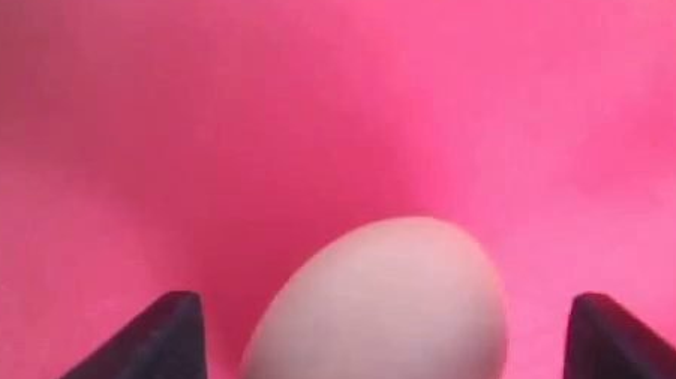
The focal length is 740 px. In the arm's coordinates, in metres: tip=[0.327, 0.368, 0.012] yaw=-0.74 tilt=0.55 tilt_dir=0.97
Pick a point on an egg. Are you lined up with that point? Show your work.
Egg: pixel (370, 375)
Spot straight below the gripper: (392, 347)
Error right in the picture: about -0.003 m
Error up in the picture: about -0.003 m
Picture right, in the arm's axes = (cos(yaw), sin(yaw)) = (cos(-0.74), sin(-0.74)) = (0.738, -0.674)
Picture up, in the arm's axes = (-sin(yaw), cos(yaw)) = (0.674, 0.738)
Move = error right * picture right + error up * picture up = -0.003 * (0.738, -0.674) + (-0.003) * (0.674, 0.738) = (-0.004, 0.000) m
Target = tip + move = (0.327, 0.368) + (-0.004, 0.000) = (0.323, 0.368) m
Length of the move = sqrt((-0.004)^2 + 0.000^2) = 0.004 m
Lined up (within 0.02 m)? 0.004 < 0.02, so yes
